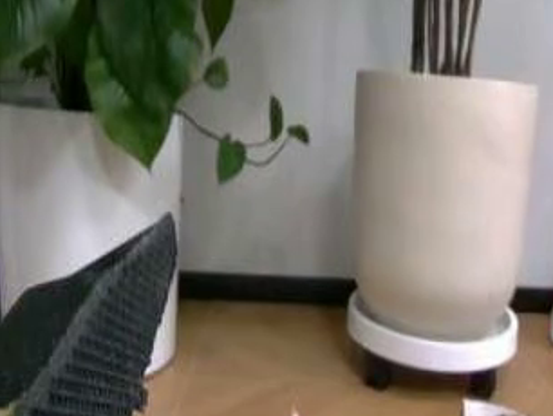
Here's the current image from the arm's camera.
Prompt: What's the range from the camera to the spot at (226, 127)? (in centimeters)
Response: 167.3 centimeters

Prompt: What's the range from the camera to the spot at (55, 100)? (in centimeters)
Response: 130.8 centimeters

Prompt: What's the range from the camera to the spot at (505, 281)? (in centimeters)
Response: 117.9 centimeters

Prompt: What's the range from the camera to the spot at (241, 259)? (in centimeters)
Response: 170.7 centimeters

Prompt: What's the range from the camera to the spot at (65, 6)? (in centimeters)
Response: 97.7 centimeters

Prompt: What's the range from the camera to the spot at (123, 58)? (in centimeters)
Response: 109.4 centimeters

